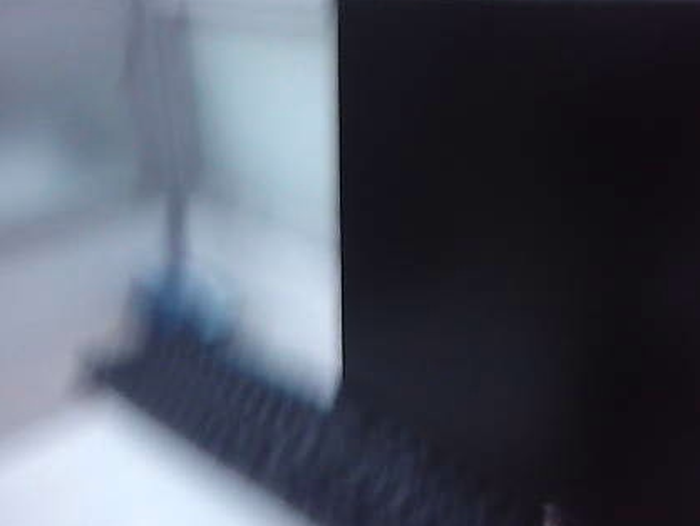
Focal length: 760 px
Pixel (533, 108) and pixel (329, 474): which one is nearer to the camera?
pixel (533, 108)

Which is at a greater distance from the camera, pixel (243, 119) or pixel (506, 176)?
pixel (243, 119)

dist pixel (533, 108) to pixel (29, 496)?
about 47.0 centimeters

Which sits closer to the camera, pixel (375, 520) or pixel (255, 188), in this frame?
pixel (375, 520)

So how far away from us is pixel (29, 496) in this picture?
about 58.5 centimeters

